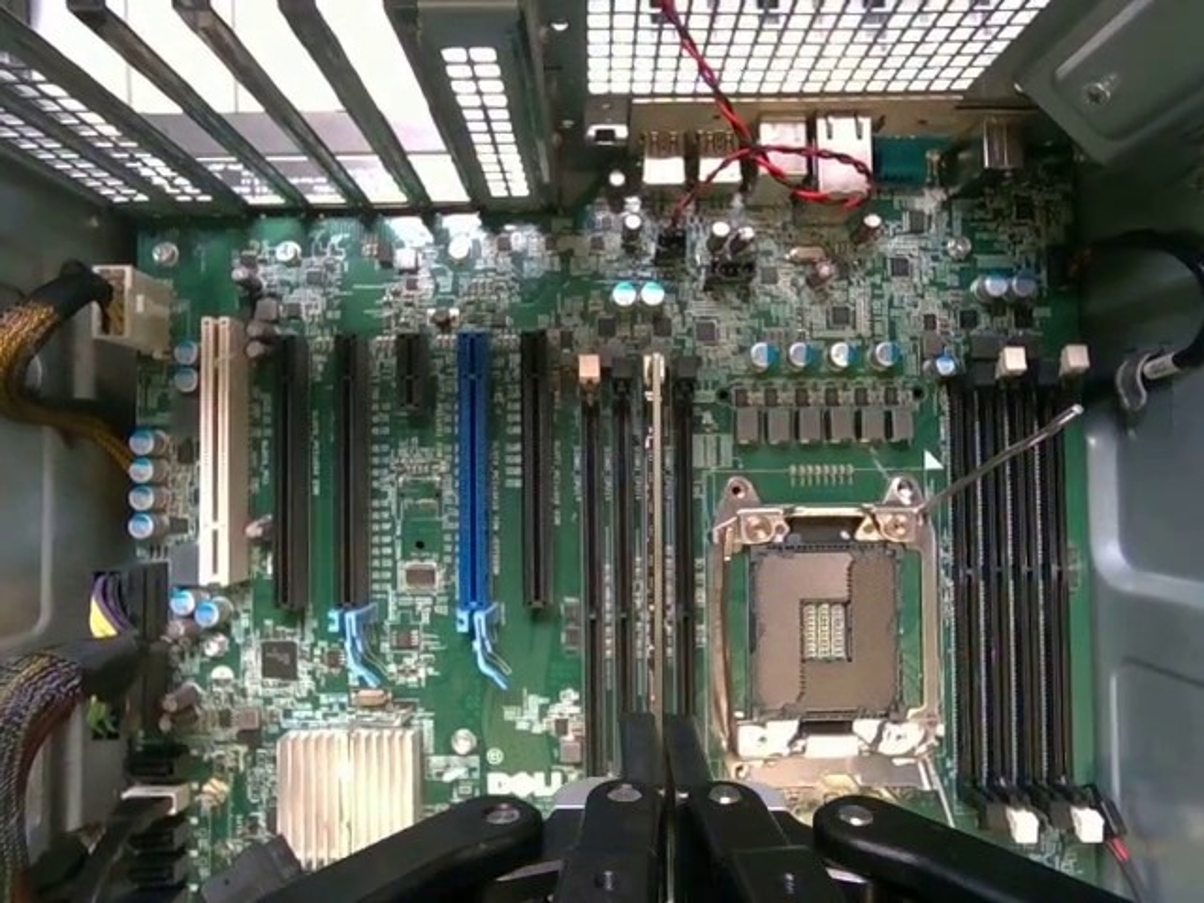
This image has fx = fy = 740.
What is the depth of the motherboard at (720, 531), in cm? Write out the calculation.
Physical size ≈ 31.9 cm
Edge pixels: (140, 547), (1084, 521)
Size in the image = √((1084 - 140)² + (547 - 521)²) = 944 px
Distance = focal length · physical size / size in the image = 740 · 31.9 / 944 = 25.0 cm
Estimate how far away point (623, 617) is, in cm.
24.6
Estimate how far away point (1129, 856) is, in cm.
23.4
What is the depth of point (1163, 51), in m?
0.167
